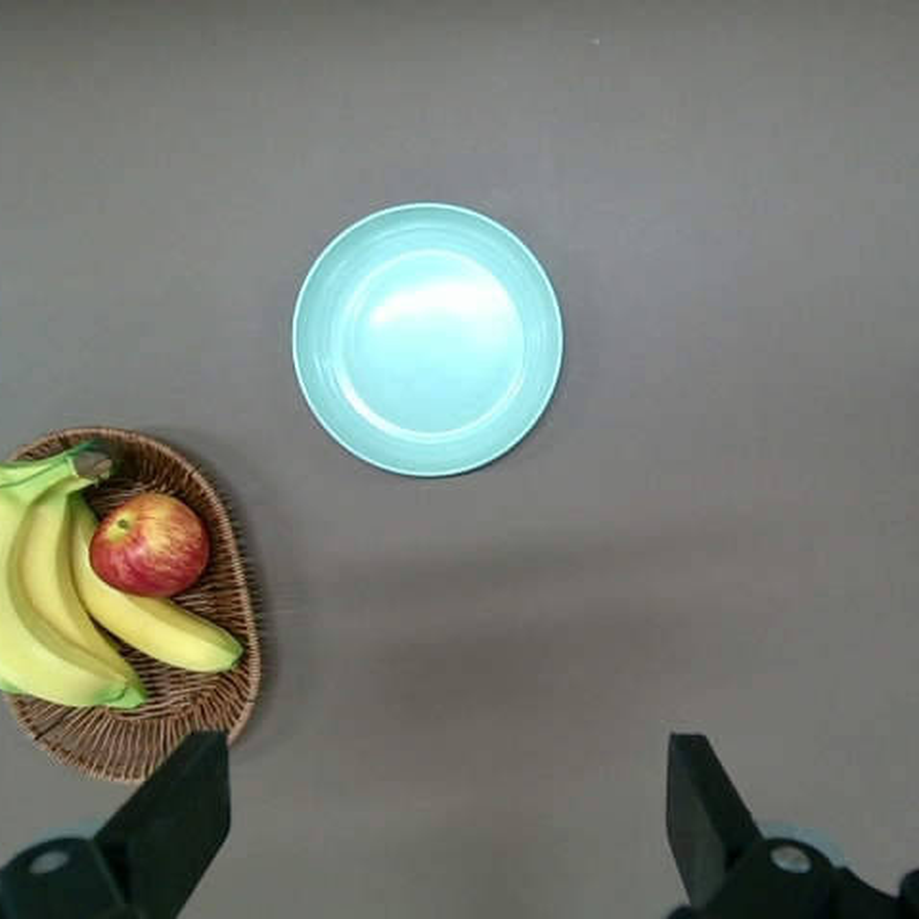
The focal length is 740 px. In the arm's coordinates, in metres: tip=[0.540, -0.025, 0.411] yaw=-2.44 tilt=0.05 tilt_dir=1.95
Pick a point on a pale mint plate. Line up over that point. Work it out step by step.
Pale mint plate: pixel (429, 339)
Spot straight below the gripper: (494, 474)
Gap right in the image ≈ -0.047 m
Gap up in the image ≈ 0.104 m
Image right, in the arm's axes = (cos(yaw), sin(yaw)) = (cos(-2.44), sin(-2.44)) = (-0.764, -0.645)
Image up, in the arm's axes = (-sin(yaw), cos(yaw)) = (0.645, -0.764)
Move = gap right × image right + gap up × image up = -0.047 × (-0.764, -0.645) + 0.104 × (0.645, -0.764) = (0.103, -0.049) m
New position = tip + move = (0.540, -0.025) + (0.103, -0.049) = (0.643, -0.074) m
Length of the move = √(0.103² + (-0.049)²) = 0.114 m
Already lined up (within 0.02 m)? 0.114 ≥ 0.02, so no
